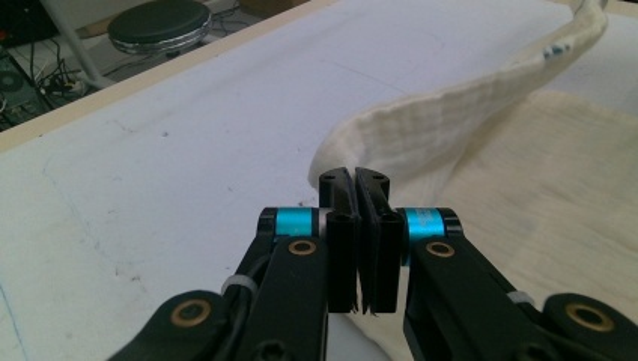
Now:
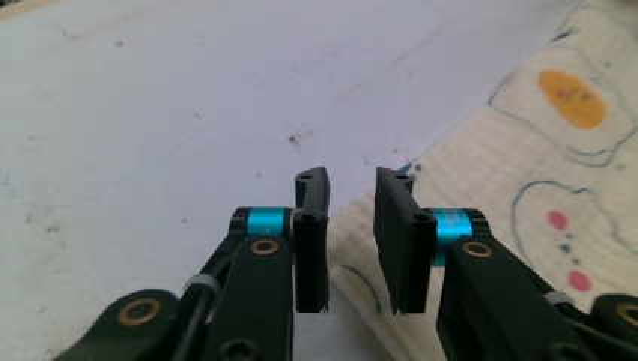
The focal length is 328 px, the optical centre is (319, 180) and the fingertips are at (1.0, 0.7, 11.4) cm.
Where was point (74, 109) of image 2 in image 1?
[138, 188]
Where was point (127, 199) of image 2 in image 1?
[186, 254]
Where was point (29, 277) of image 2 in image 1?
[123, 313]
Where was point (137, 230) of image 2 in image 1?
[196, 277]
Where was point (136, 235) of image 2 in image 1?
[195, 280]
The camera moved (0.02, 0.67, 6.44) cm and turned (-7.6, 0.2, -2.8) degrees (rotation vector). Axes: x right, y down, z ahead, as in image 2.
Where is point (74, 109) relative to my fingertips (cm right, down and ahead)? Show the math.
In image 1: (138, 188)
Lens distortion: small
Corrected for the turn = (138, 188) rotated by (7.6, -0.2, 2.8) degrees = (136, 135)
Disparity in x = 136 − 74 = 62 px
Pixels from centre = 136 − 319 = -183 px
Depth = (focal length × move right − pixels from centre × move ahead) / disparity = (328 × 0.02 − (-183) × 6.44) / 62 = (6.56 − (-1178.52)) / 62 = 1185.08 / 62 = 19.1 cm
Right of the camera ≈ -14.4 cm
Down from the camera ≈ -4.2 cm
Offset = (right, down, depth) − fingertips = (-14.4, -4.2, 19.1) − (1.0, 0.7, 11.4) = (-15.4, -4.9, 7.7) cm
Would closing now pinch that exact spot? no
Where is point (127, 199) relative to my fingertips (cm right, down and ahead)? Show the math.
In image 1: (186, 254)
Lens distortion: small
Corrected for the turn = (186, 254) rotated by (7.6, -0.2, 2.8) degrees = (185, 203)
Disparity in x = 185 − 127 = 58 px
Pixels from centre = 185 − 319 = -134 px
Depth = (focal length × move right − pixels from centre × move ahead) / disparity = (328 × 0.02 − (-134) × 6.44) / 58 = (6.56 − (-862.96)) / 58 = 869.52 / 58 = 15.0 cm
Right of the camera = (x − centre x) × depth / focal length = (127 − 319) × 15.0 / 328 = -8.8 cm
Down from the camera = (y − centre y) × depth / focal length = (199 − 180) × 15.0 / 328 = 0.9 cm
Offset = (right, down, depth) − fingertips = (-8.8, 0.9, 15.0) − (1.0, 0.7, 11.4) = (-9.8, 0.2, 3.6) cm
Would closing now pinch that exact spot? no
